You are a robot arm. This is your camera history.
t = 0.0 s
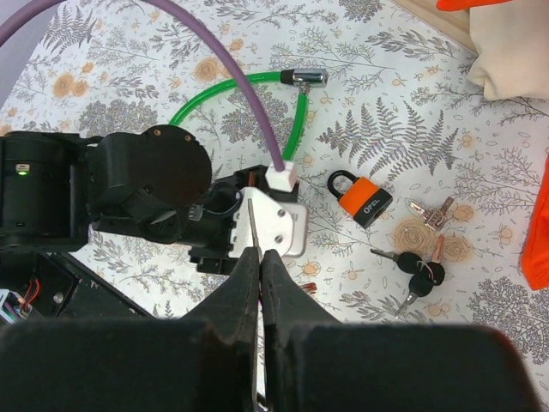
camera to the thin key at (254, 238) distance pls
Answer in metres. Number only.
0.287

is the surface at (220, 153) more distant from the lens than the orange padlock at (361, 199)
Yes.

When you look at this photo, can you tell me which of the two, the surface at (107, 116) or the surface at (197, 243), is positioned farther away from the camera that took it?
surface at (107, 116)

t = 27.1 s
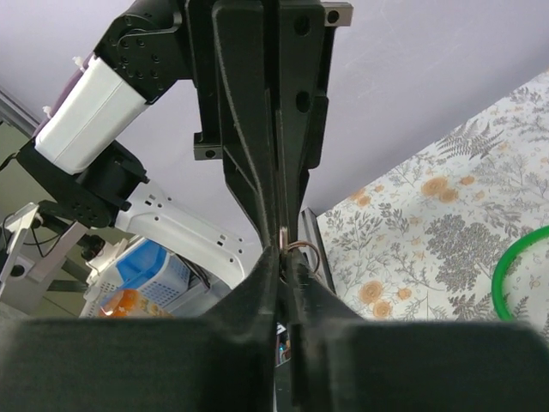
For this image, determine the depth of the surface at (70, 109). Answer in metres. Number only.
0.356

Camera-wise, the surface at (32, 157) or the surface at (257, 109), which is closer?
surface at (257, 109)

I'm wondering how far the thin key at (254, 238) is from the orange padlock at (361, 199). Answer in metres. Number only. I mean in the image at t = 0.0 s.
0.169

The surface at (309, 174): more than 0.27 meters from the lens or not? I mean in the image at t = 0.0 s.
Yes.

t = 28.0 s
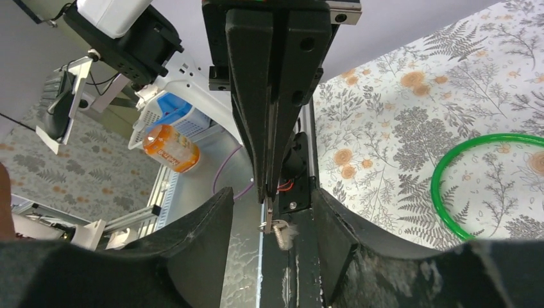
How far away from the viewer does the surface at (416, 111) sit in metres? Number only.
0.529

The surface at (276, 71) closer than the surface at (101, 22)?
Yes.

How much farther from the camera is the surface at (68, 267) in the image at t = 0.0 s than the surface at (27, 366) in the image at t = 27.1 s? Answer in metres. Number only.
0.504

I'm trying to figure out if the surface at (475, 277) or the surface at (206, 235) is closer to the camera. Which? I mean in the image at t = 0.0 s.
surface at (206, 235)

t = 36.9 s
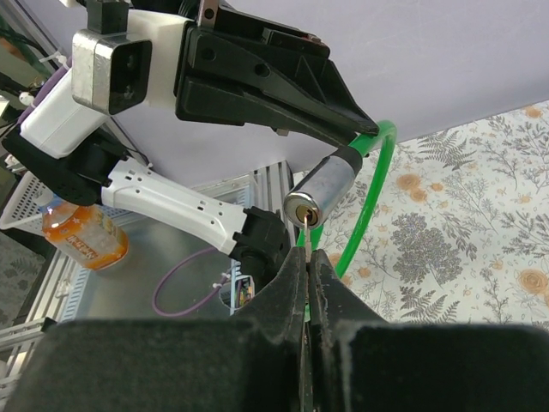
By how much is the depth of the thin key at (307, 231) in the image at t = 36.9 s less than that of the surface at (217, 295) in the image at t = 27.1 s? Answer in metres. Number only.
0.675

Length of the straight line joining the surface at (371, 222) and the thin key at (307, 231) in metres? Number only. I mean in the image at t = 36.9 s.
0.530

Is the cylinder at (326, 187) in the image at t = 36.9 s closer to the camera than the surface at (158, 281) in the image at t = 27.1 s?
Yes.

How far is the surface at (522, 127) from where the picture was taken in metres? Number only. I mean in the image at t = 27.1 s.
0.594

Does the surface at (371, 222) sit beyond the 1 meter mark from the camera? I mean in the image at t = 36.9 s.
No.

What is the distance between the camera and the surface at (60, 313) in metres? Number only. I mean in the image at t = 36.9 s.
0.794

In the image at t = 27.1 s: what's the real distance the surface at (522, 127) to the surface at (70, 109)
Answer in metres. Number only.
0.648

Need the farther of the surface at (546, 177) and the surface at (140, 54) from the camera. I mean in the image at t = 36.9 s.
surface at (546, 177)

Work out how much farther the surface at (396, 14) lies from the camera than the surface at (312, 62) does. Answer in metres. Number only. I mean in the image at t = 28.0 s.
0.501

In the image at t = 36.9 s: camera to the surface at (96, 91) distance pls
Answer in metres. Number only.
0.219

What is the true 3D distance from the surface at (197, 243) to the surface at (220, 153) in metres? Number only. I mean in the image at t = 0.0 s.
0.199

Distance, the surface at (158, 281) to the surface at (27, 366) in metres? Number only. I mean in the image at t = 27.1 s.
0.887

